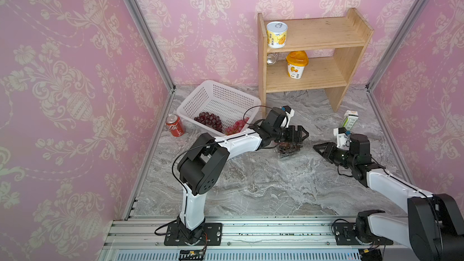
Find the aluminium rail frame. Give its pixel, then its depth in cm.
(308, 240), 74.4 cm
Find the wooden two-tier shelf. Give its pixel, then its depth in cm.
(322, 54), 109.5 cm
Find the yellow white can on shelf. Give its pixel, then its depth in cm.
(276, 36), 72.2 cm
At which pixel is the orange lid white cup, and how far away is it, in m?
(296, 61), 0.895 m
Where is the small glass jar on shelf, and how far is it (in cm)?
(272, 57), 96.4 cm
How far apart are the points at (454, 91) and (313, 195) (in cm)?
64.0
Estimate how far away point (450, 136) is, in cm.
75.3
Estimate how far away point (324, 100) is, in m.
1.168
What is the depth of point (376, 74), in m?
1.173
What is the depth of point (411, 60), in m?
0.948
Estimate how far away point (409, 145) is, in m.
0.967
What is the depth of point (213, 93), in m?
1.143
